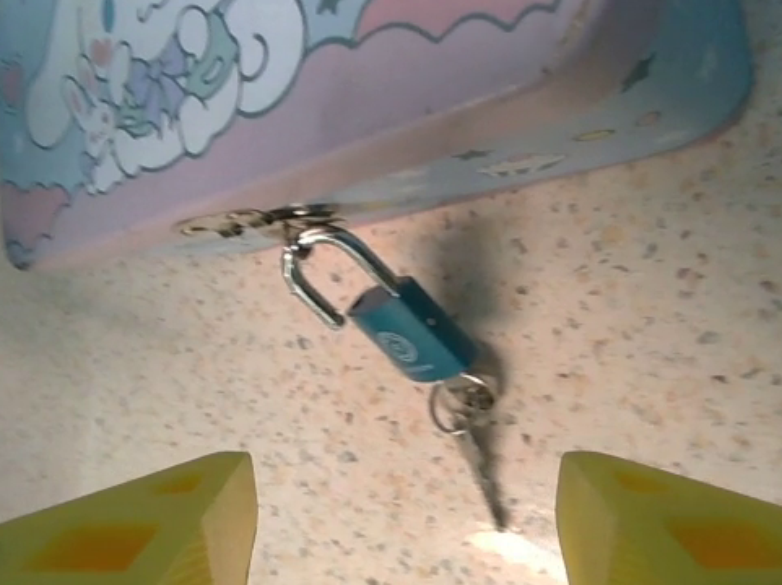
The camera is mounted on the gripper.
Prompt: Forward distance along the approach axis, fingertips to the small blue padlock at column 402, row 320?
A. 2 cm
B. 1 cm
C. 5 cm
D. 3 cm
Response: C

